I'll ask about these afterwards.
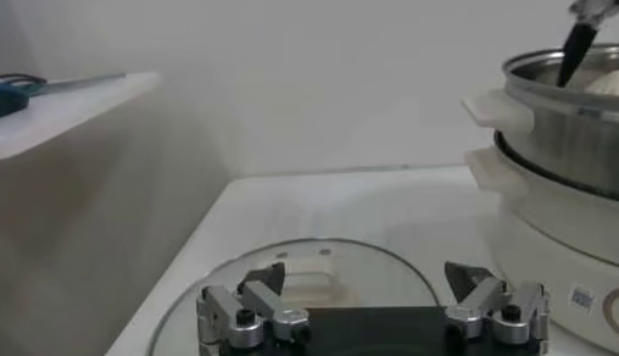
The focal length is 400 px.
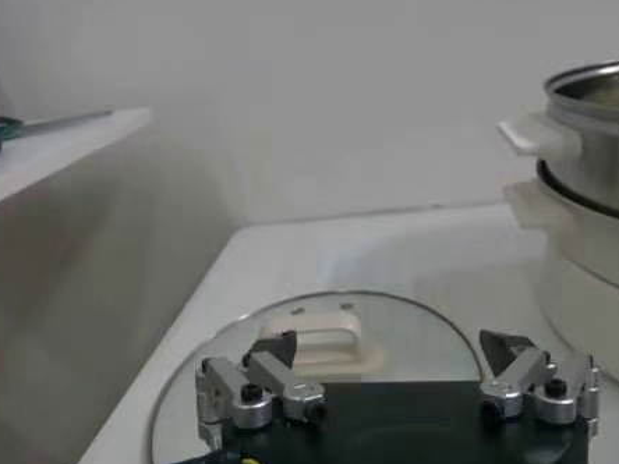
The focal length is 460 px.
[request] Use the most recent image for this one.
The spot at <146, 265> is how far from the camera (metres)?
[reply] around 0.83 metres
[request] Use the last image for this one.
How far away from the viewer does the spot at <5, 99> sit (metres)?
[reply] around 0.72 metres
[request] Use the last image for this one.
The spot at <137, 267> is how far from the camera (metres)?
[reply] around 0.83 metres
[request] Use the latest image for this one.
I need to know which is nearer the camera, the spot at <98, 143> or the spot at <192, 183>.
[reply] the spot at <98, 143>
